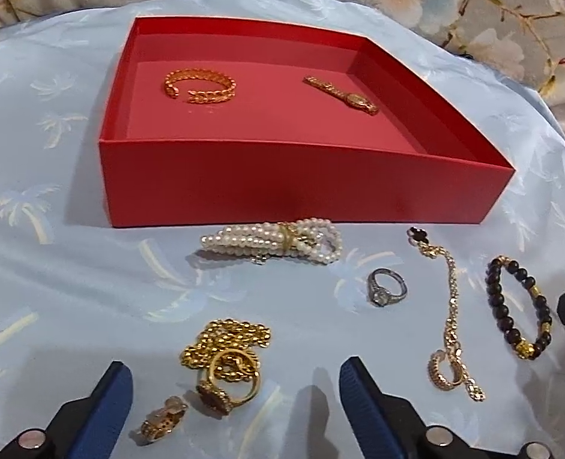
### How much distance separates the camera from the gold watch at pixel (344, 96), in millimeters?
I'd estimate 330 mm.

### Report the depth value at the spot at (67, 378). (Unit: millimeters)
Looks like 108 mm.

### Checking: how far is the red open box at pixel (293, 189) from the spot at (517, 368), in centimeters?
Best guess: 15.2 cm.

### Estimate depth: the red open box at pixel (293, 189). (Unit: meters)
0.177 m from the camera.

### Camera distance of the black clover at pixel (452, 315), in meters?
Maybe 0.173 m.

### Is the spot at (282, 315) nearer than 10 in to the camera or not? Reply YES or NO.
YES

